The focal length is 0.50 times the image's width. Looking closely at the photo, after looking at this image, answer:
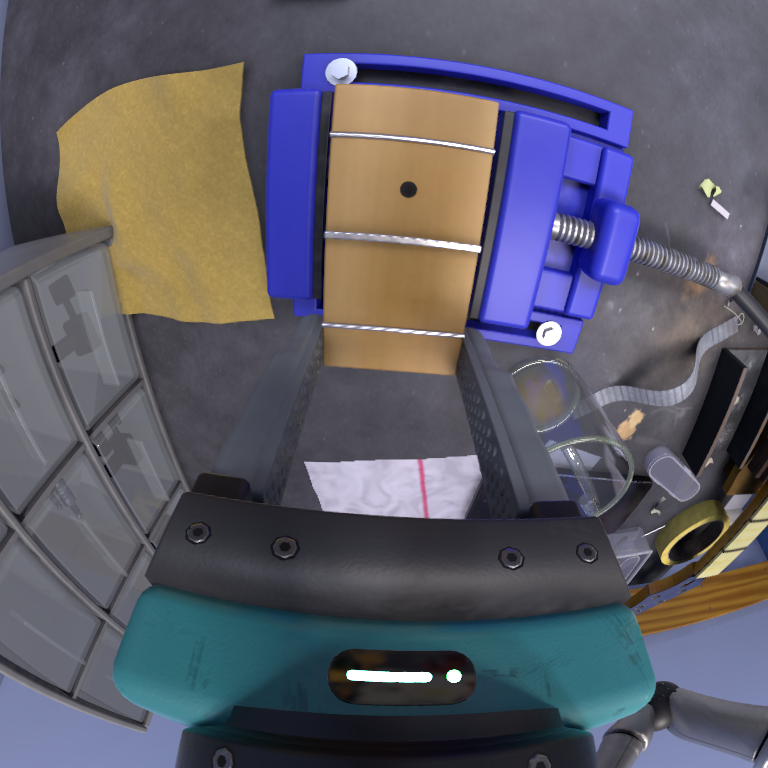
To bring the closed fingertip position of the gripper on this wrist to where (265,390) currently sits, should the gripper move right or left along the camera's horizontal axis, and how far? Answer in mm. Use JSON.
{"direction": "left", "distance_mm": 38}

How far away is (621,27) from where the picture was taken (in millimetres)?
108

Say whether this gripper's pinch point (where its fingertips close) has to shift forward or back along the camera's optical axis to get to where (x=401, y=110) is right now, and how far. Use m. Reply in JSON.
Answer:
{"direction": "back", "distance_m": 0.063}

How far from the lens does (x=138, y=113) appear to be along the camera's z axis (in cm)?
15.4

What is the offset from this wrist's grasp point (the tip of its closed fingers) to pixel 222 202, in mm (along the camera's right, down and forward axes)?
(-95, -82, 19)

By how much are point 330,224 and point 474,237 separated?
2.04 inches

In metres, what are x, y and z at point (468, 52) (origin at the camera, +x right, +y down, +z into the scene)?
(0.041, -0.162, 0.133)

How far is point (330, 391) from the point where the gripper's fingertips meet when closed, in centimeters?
9.7

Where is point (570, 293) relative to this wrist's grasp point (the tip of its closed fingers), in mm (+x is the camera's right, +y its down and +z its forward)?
(94, -27, 11)

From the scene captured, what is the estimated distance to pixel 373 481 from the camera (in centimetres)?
29.6

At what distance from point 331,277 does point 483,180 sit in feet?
0.215

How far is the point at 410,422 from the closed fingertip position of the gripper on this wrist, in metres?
0.105

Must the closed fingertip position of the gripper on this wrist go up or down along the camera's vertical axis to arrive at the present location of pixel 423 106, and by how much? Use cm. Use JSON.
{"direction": "up", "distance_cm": 7.2}

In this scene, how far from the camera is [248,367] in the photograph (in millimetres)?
248

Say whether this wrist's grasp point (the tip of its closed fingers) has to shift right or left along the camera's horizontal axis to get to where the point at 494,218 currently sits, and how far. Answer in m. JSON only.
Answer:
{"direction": "right", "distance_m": 0.040}

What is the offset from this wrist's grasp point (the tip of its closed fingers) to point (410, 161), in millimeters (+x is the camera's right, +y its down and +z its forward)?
(6, -55, -53)

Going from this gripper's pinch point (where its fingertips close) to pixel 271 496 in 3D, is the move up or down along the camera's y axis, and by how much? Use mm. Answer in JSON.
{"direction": "down", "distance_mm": 47}

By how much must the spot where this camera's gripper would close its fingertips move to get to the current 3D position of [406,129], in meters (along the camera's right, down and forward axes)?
(0.004, -0.065, -0.059)

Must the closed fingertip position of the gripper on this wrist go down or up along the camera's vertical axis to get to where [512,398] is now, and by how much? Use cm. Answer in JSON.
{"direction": "down", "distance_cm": 2.5}

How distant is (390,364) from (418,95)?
4.10 inches
